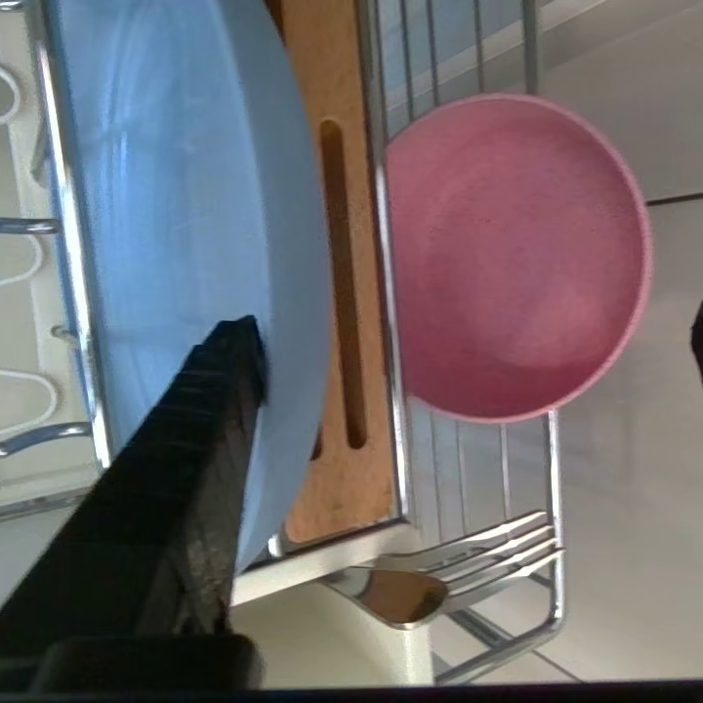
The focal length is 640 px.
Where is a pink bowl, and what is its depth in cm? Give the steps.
Pixel: (518, 213)
Edge pixels: (511, 95), (533, 415)
Span in the image = √((533 - 511)² + (415 - 95)²) = 321 px
Physical span ≈ 12.6 cm
Distance = focal length · physical span / span in the image = 640 · 12.6 / 321 = 25.1 cm
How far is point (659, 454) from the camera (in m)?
0.358
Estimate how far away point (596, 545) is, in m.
0.411
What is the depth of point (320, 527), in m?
0.228
